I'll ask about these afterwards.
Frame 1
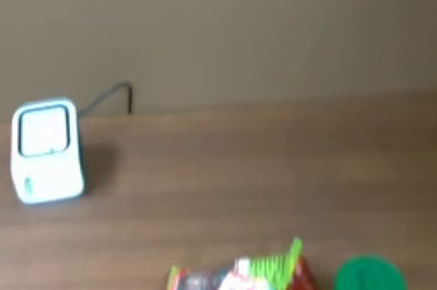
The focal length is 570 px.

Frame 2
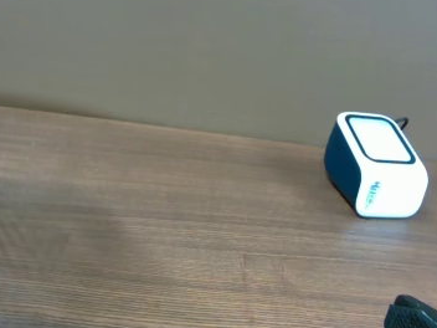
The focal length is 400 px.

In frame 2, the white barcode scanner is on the right.
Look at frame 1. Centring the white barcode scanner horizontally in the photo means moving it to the right.
